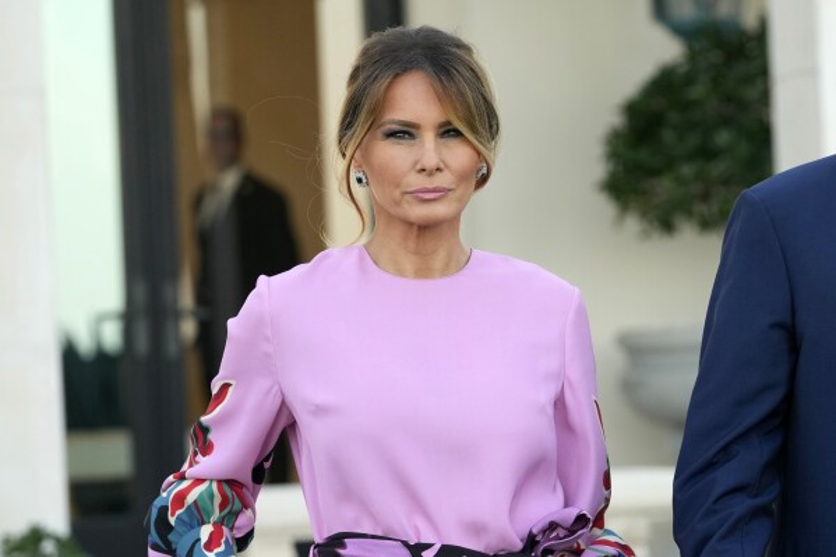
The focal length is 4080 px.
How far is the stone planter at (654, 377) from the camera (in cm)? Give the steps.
Edges: (678, 327), (679, 429)
Actual size ≈ 34.5 cm
Size in pixels = √((679 - 678)² + (429 - 327)²) = 102 px
Depth = focal length · actual size / size in pixels = 4080 · 34.5 / 102 = 1380.0 cm
